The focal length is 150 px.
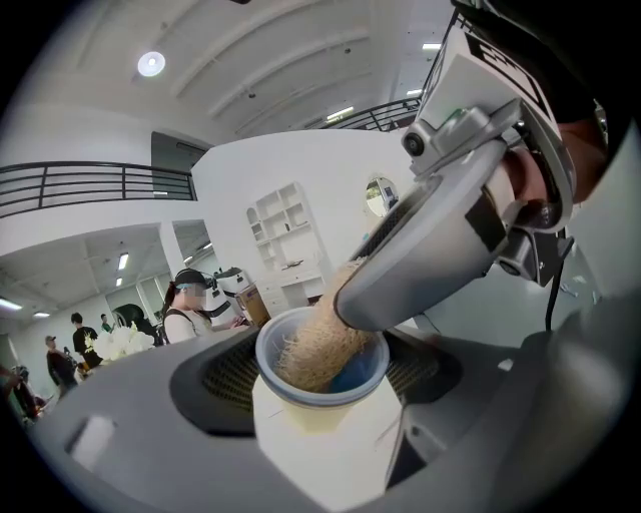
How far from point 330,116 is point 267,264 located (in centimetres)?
674.3

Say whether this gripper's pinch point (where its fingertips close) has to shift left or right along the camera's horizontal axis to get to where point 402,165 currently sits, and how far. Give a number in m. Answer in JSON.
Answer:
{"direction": "right", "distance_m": 1.184}

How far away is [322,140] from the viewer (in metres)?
1.998

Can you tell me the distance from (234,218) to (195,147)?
4482mm

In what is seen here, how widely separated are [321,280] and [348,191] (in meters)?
1.449

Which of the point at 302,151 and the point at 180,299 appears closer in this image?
the point at 180,299

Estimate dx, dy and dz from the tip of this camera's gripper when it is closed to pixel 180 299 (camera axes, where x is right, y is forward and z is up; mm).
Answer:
(-867, 614, -231)

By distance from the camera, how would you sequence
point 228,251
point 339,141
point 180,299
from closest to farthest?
point 180,299, point 339,141, point 228,251

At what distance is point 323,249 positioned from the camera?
2.239 metres

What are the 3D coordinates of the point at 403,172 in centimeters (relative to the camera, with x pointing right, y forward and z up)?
(120.0, 185.8, 115.6)

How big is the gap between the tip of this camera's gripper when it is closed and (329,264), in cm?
220.8

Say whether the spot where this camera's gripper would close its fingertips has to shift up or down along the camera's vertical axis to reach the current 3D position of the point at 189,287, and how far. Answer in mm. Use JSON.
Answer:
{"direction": "down", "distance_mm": 154}

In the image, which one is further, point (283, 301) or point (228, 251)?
point (228, 251)

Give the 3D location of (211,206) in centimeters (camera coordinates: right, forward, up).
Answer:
(-222.6, 268.3, 96.5)

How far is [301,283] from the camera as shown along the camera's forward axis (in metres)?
2.568

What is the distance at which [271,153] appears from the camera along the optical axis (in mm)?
2192

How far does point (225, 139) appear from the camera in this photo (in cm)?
409.2

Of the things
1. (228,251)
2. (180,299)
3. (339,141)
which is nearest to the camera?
(180,299)

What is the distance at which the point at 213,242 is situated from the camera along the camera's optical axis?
283.9 cm

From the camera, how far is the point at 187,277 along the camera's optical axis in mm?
765

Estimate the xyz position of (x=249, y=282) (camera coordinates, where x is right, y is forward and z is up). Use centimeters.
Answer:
(-135.1, 277.1, -56.0)

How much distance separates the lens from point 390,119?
3123 mm

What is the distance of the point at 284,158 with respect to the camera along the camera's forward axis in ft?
7.108

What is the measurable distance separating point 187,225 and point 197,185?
93.4 centimetres

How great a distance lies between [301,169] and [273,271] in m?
1.686

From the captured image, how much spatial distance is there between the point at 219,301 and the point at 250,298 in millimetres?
482
